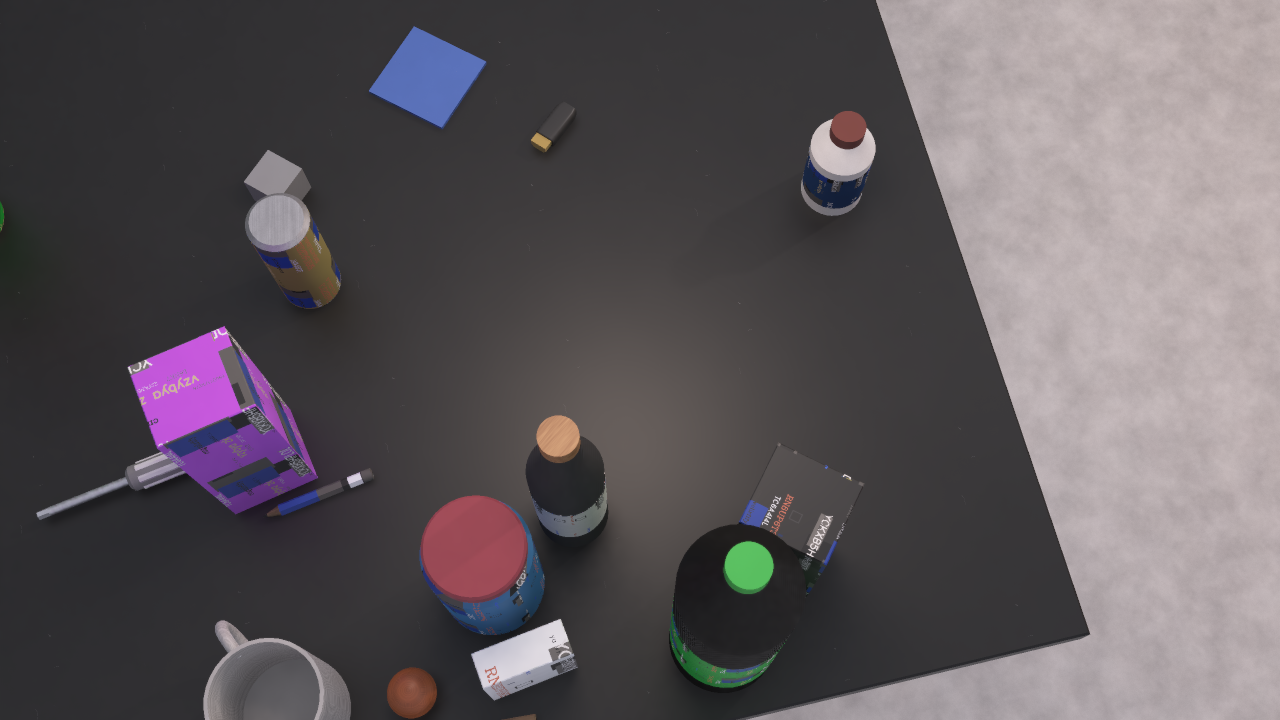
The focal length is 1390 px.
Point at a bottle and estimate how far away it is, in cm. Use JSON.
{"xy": [734, 606], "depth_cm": 88.7}
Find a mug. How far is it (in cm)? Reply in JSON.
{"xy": [272, 682], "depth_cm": 113.8}
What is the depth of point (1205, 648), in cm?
200.1
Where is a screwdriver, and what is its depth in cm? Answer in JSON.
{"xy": [133, 477], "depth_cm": 117.7}
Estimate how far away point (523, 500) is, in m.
1.19
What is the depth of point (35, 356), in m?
1.24
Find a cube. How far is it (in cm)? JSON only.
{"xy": [276, 178], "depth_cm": 125.4}
